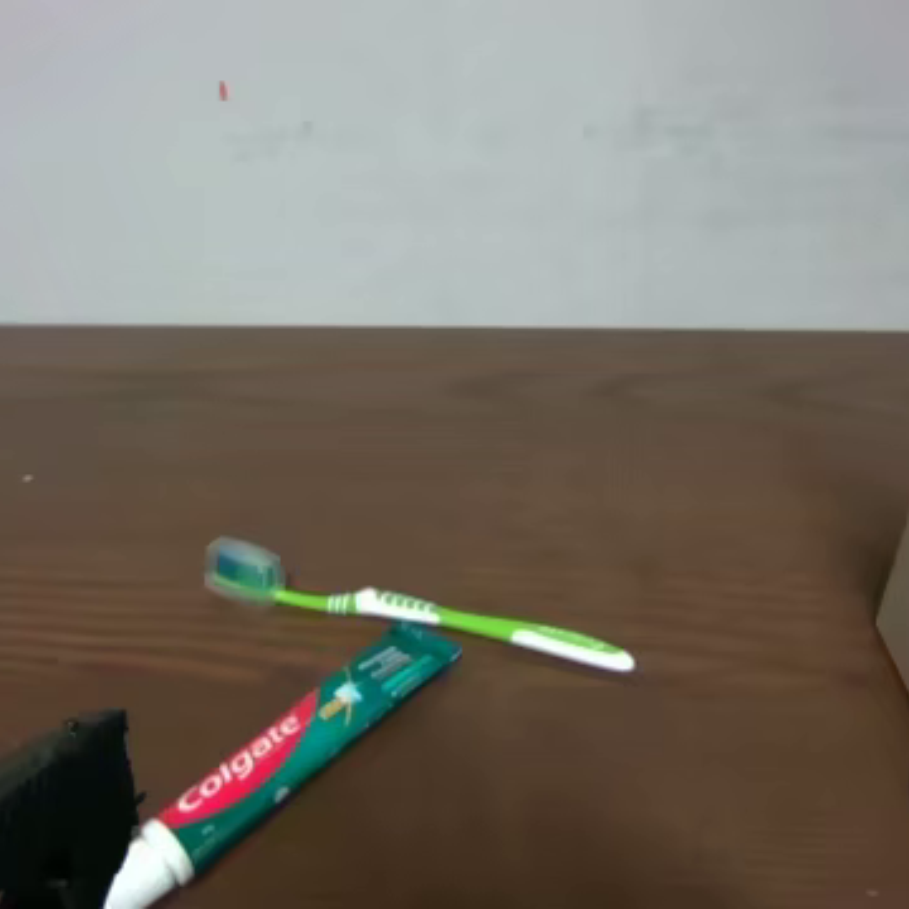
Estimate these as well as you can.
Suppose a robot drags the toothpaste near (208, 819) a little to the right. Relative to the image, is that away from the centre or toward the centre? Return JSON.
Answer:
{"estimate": "toward the centre"}
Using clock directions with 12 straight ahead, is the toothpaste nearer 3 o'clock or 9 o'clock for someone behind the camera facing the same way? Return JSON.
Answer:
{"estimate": "9 o'clock"}
